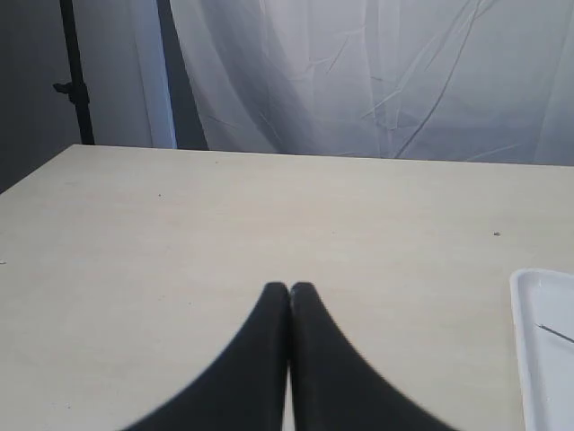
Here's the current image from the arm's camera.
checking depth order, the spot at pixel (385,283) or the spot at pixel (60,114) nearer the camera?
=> spot at pixel (385,283)
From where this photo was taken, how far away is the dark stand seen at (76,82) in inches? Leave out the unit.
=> 30.2
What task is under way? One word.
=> Unclear
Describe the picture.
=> A mostly empty light wooden table has a white tray at its right edge, with a pale sheet and a black pole behind it and a dark gripper in the foreground.
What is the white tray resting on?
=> on the table
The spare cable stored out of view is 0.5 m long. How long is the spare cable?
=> 0.5 m
